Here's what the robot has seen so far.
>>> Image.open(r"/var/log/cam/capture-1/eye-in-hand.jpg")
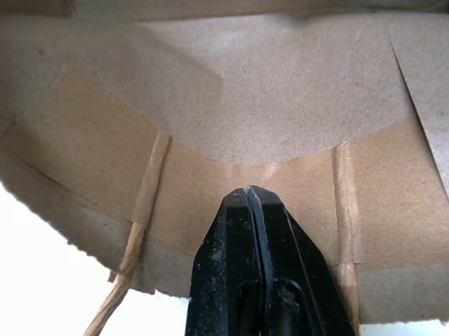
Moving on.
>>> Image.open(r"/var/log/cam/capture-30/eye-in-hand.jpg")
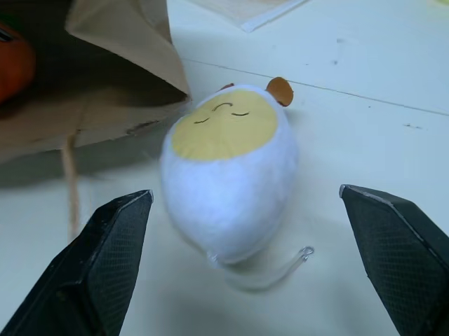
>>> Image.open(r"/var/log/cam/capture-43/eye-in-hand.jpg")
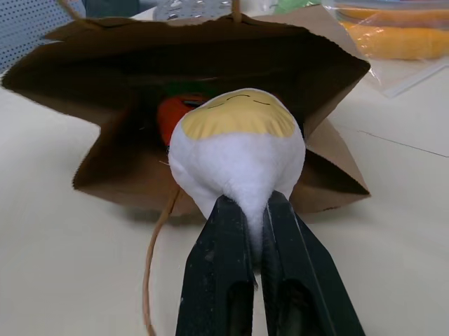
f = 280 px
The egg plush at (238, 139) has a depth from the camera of 95 millimeters.
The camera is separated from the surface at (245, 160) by 88 millimeters.
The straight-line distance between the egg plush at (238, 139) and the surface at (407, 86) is 308 millimeters.
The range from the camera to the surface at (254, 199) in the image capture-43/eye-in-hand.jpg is 80 millimeters.
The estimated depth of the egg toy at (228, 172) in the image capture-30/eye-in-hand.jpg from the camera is 113 millimeters.
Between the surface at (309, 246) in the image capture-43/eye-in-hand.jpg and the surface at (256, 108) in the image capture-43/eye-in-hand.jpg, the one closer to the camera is the surface at (309, 246) in the image capture-43/eye-in-hand.jpg.
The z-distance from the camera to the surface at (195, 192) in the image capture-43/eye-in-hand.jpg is 112 millimeters.
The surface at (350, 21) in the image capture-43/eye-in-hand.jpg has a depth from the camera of 377 millimeters.
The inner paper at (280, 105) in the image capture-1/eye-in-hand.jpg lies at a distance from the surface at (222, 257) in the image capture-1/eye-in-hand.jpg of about 81 millimeters.
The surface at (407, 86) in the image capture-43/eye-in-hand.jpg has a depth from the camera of 311 millimeters.
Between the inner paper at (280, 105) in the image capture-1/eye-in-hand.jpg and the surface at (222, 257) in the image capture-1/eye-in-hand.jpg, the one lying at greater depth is the inner paper at (280, 105) in the image capture-1/eye-in-hand.jpg.
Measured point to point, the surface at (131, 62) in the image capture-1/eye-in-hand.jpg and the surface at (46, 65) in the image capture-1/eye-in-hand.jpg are 36 millimeters apart.
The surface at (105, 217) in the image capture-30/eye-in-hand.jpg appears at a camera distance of 74 millimeters.
